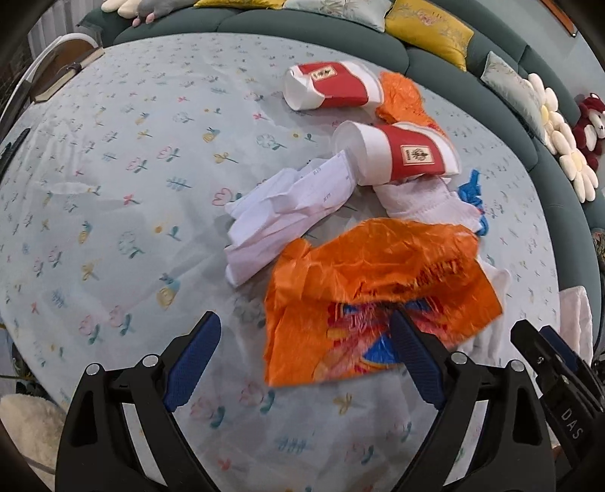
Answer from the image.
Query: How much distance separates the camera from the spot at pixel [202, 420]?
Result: Roughly 0.095 meters.
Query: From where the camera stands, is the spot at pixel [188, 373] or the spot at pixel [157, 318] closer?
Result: The spot at pixel [188, 373] sits closer.
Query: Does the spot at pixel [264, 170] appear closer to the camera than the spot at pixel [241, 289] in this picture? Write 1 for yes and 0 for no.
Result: 0
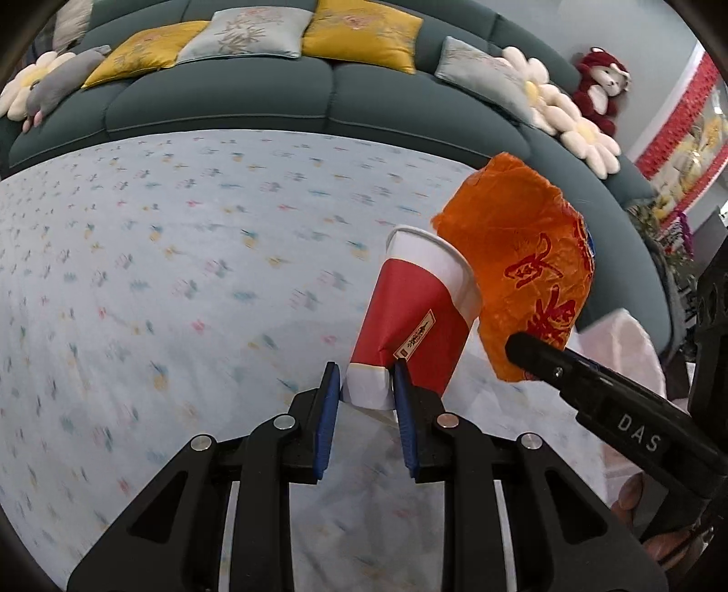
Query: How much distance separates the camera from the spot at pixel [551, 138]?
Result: Roughly 0.938 meters.
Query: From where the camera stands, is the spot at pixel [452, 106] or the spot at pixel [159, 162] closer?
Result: The spot at pixel [159, 162] sits closer.
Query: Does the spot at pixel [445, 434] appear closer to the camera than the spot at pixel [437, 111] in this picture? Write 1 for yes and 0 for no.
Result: 1
